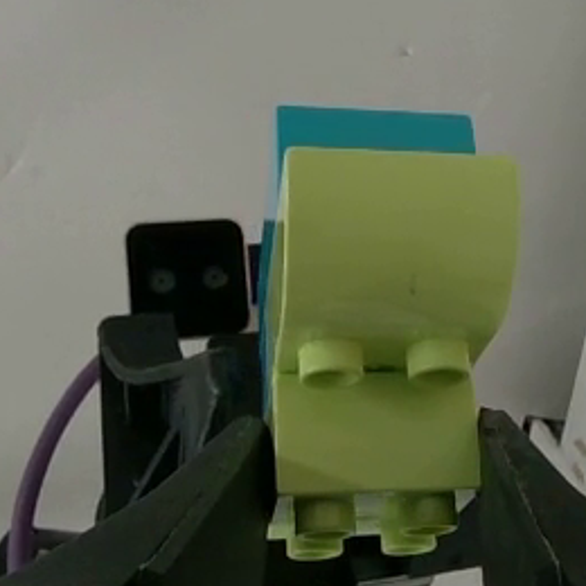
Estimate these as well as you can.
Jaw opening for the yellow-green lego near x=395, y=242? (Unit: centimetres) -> It's about 2.9cm across.
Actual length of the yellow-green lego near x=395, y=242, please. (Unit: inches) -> Maybe 2.3in.
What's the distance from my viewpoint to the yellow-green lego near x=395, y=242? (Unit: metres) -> It's roughly 0.121m from the lens.
